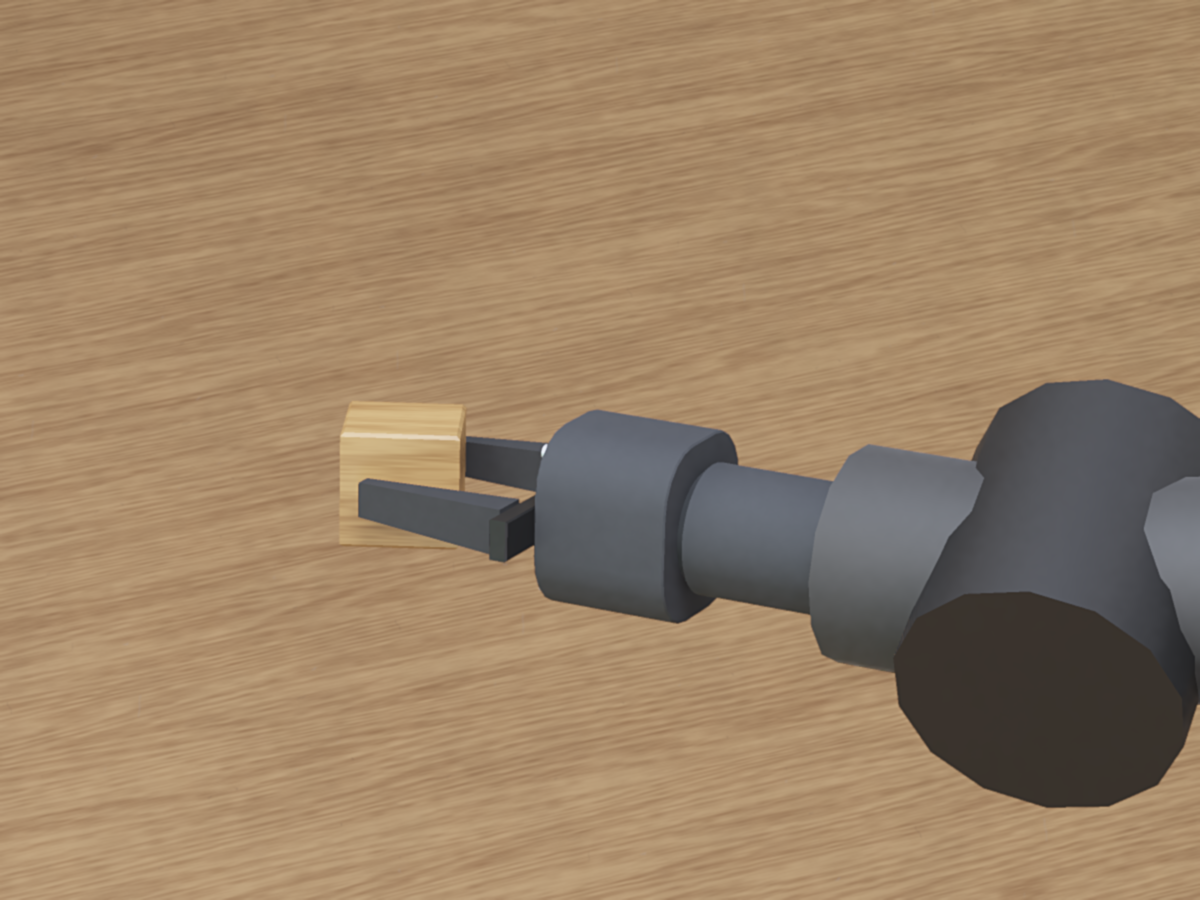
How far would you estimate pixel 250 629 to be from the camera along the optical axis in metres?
2.670

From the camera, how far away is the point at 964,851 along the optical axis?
101.96 inches

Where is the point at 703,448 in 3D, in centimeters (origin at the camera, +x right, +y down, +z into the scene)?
(3.1, 0.0, 130.3)

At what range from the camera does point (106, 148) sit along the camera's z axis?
297.4 cm

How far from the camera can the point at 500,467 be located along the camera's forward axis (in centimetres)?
136.6

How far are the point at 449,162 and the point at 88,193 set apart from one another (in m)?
0.247

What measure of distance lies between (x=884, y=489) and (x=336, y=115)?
1.793 m

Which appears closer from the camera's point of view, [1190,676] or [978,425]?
[1190,676]

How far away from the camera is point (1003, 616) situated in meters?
1.211

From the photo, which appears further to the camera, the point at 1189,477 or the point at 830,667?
the point at 830,667

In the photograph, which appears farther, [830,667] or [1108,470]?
[830,667]

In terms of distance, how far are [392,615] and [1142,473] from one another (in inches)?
58.24

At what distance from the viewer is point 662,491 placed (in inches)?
50.63

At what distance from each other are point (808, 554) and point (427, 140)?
5.769 feet

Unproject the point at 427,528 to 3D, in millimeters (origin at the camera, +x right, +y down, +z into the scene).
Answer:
(-52, 24, 1315)

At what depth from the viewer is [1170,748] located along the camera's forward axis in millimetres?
1224

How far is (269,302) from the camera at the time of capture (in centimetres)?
287.9

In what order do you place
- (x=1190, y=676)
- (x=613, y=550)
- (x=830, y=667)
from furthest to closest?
(x=830, y=667), (x=613, y=550), (x=1190, y=676)

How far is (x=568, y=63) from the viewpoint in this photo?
3078 millimetres

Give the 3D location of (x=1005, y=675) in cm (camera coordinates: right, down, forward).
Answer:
(11.3, 6.3, 122.6)

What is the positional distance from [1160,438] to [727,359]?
162.8 cm

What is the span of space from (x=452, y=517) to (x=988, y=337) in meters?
1.633

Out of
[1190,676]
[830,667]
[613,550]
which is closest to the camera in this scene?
[1190,676]
